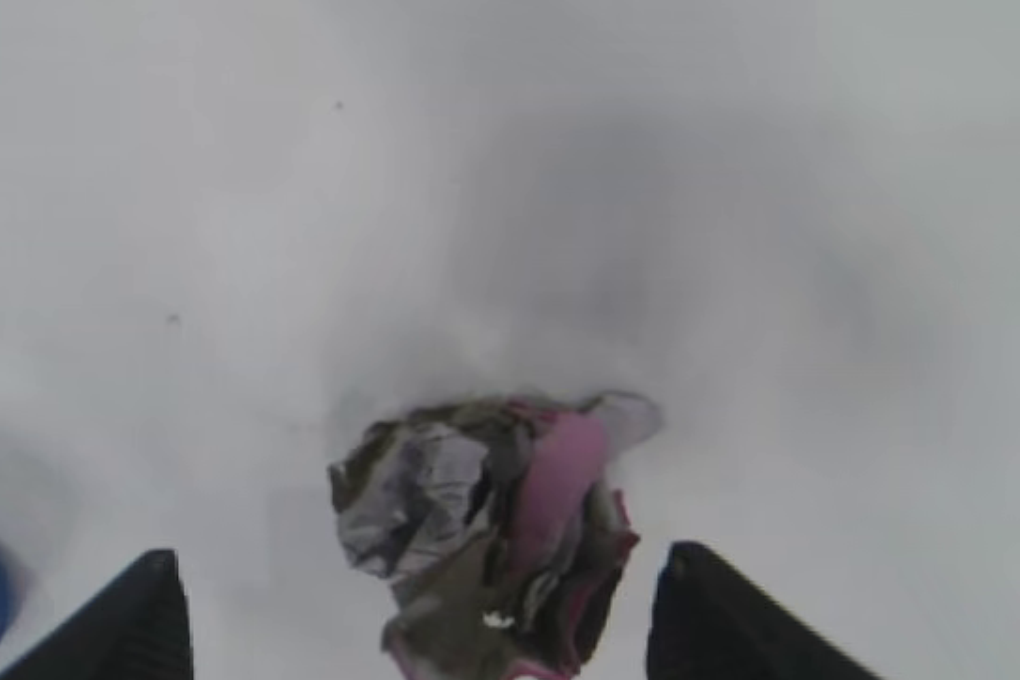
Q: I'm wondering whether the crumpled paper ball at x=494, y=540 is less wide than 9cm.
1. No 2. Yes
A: 2
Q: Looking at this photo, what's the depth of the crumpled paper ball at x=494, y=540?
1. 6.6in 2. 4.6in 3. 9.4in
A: 2
